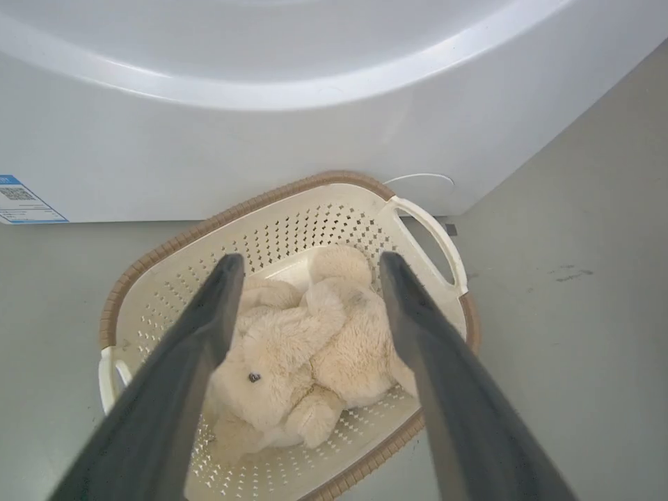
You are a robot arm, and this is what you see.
What is the distance between the camera and the basket at (x=160, y=298)? I need it in centimetres. Just the number.
=> 32.7
What is the distance between the camera and the spot at pixel (x=180, y=117)? I need it in centimetres. Just the number.
=> 26.5
What is the distance between the camera and the spot at pixel (x=499, y=302)? I need it in centimetres. Just the number.
=> 50.8
What is the distance between the camera and the spot at pixel (x=284, y=454)? I need it in centimetres. Just the number.
=> 33.9
What is the distance between the camera and the spot at pixel (x=129, y=288)? I need it in centimetres. Just the number.
=> 28.1
